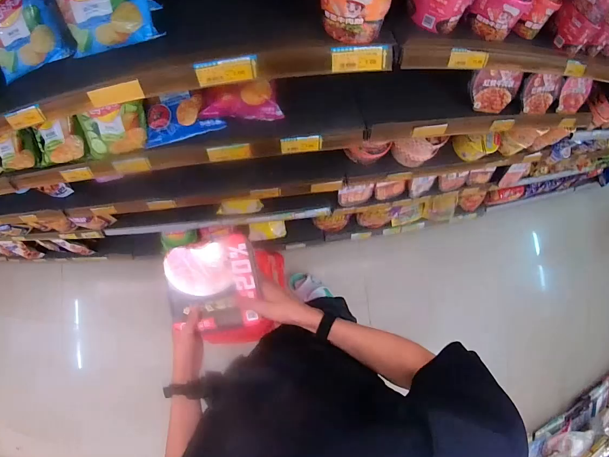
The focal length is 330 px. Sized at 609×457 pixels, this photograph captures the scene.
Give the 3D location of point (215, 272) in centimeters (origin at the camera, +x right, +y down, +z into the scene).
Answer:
(-16.2, 8.4, 59.5)

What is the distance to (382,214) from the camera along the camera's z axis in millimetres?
1379

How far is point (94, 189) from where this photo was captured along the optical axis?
94.9 cm

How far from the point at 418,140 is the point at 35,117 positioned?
87.2 cm

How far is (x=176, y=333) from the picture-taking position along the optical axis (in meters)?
0.549

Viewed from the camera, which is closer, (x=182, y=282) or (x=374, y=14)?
(x=374, y=14)

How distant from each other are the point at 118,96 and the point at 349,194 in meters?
0.893

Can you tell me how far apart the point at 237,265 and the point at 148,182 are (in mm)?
651

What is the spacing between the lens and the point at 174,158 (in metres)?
0.670

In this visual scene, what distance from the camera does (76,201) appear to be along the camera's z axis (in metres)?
0.969

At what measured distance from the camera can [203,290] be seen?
1.908 feet

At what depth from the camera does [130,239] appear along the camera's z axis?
1.326 meters

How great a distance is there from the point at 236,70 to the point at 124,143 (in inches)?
12.35

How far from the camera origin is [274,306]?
0.541m

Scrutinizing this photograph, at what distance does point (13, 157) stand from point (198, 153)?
46.5 centimetres

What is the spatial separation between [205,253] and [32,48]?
0.495 metres

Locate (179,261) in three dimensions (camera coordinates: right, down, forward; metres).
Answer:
(-0.232, 0.066, 0.589)

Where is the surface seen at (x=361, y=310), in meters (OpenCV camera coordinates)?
(0.295, 0.412, 1.614)

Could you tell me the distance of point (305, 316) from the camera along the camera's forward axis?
541mm
